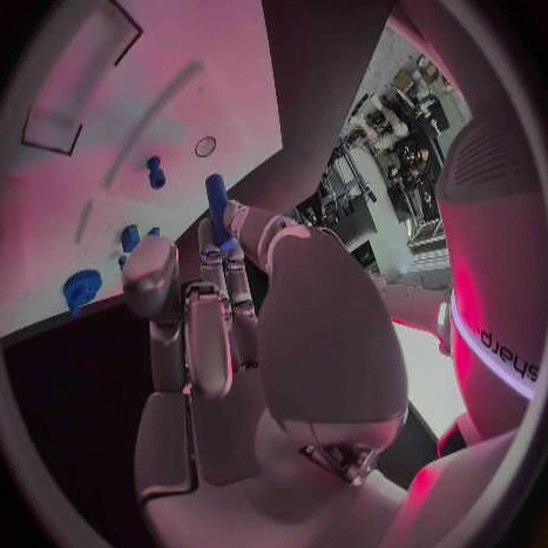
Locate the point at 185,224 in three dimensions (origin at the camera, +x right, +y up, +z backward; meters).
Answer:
(-0.143, 0.065, -0.228)

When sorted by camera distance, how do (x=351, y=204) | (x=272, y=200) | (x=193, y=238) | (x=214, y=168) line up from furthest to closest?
(x=351, y=204) → (x=272, y=200) → (x=193, y=238) → (x=214, y=168)

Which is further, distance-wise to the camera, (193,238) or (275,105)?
(193,238)

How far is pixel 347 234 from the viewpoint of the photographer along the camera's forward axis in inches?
53.94

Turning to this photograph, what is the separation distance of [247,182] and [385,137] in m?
2.593

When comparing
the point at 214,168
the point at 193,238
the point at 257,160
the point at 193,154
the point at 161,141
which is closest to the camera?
the point at 161,141

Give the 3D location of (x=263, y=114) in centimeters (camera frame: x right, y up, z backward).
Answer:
(-1.0, 13.5, -13.4)

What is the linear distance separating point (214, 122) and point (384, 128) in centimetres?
269.1

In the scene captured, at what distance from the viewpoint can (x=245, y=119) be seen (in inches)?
5.01

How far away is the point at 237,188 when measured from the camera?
24.5cm

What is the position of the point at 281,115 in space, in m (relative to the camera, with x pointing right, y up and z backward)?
(0.009, 0.151, -0.151)

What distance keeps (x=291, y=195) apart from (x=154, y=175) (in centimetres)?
41.6

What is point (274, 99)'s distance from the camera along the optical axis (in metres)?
0.122

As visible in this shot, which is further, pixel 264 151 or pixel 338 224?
pixel 338 224

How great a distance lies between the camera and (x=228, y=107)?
10.4cm

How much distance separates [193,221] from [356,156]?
10.088 ft

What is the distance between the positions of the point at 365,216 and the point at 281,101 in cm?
145.2

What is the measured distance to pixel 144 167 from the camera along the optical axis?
93 mm

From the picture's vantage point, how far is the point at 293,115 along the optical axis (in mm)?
161

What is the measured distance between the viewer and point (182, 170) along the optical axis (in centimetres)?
12.9

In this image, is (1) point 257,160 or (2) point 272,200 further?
(2) point 272,200

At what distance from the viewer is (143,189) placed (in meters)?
0.111

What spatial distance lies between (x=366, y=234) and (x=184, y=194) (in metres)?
1.512
